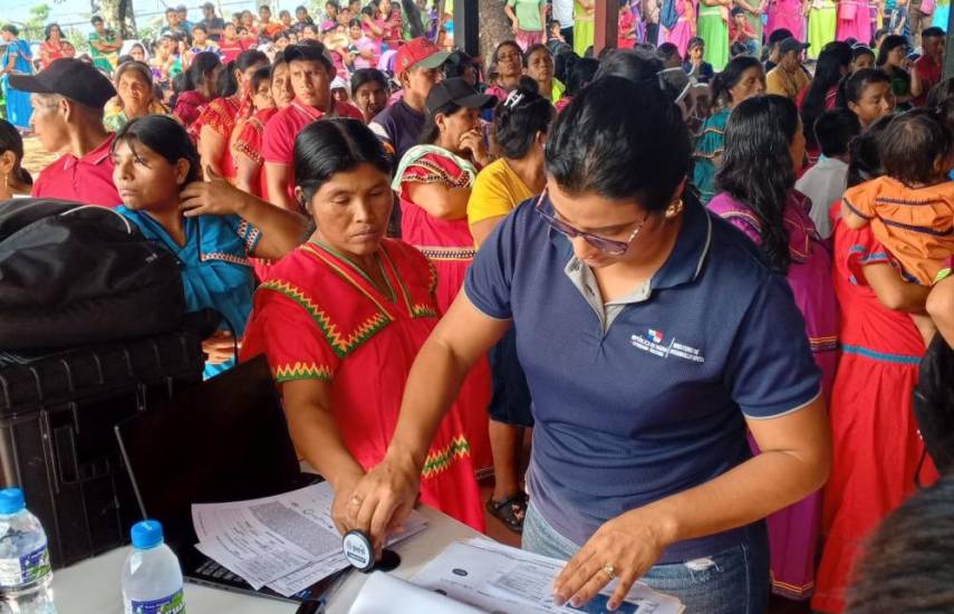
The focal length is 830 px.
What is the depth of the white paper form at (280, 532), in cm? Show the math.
Edge pixels: (194, 545), (333, 522)
Physical size ≈ 20.8 cm
Size in pixels = sqrt((333 - 194)^2 + (545 - 522)^2) = 141 px
Depth = focal length * physical size / size in pixels = 830 * 20.8 / 141 = 122.4 cm
